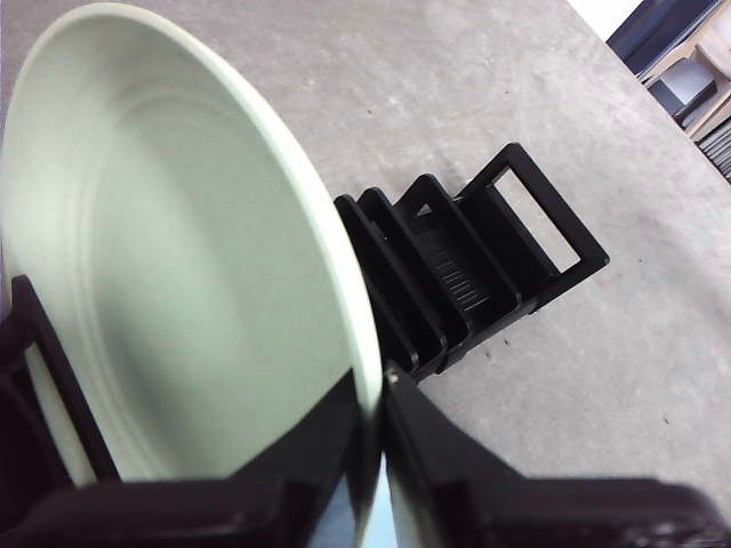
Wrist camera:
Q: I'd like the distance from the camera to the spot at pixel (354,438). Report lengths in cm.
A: 10.4
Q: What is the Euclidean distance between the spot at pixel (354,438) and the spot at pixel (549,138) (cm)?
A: 58.2
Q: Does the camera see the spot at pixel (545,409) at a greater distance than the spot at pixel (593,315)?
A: no
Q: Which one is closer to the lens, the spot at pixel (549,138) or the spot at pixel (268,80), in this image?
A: spot at pixel (268,80)
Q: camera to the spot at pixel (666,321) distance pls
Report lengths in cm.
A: 52.6
